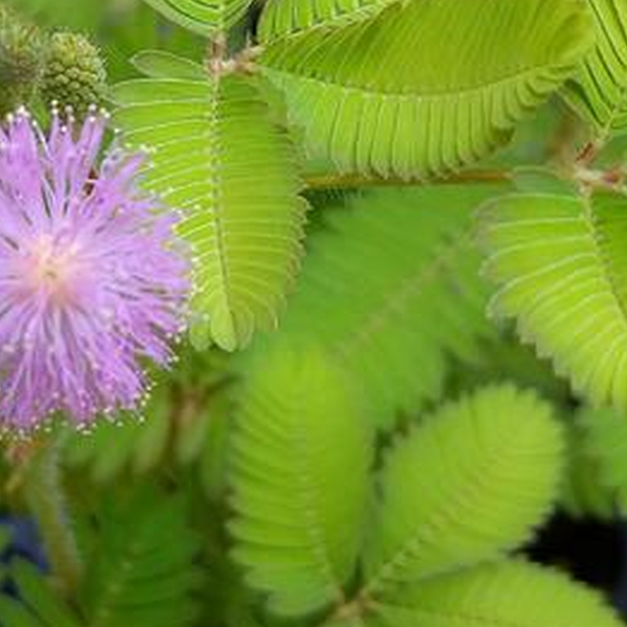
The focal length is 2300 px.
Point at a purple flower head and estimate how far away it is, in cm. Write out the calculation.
Pixel: (46, 276)
Opposite edges: (15, 116), (77, 424)
Span in the image = sqrt((77 - 15)^2 + (424 - 116)^2) = 314 px
True span ≈ 1.9 cm
Depth = focal length * true span / span in the image = 2300 * 1.9 / 314 = 13.9 cm
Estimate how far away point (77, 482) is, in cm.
20.9
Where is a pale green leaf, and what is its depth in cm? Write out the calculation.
Pixel: (221, 192)
Opposite edges: (175, 58), (264, 326)
Span in the image = sqrt((264 - 175)^2 + (326 - 58)^2) = 282 px
True span ≈ 1.8 cm
Depth = focal length * true span / span in the image = 2300 * 1.8 / 282 = 14.7 cm
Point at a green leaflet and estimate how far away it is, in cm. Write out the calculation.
Pixel: (429, 75)
Opposite edges: (290, 116), (587, 27)
Span in the image = sqrt((587 - 290)^2 + (116 - 27)^2) = 310 px
True span ≈ 2.0 cm
Depth = focal length * true span / span in the image = 2300 * 2.0 / 310 = 14.8 cm
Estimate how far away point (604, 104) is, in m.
0.157
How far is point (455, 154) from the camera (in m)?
0.150
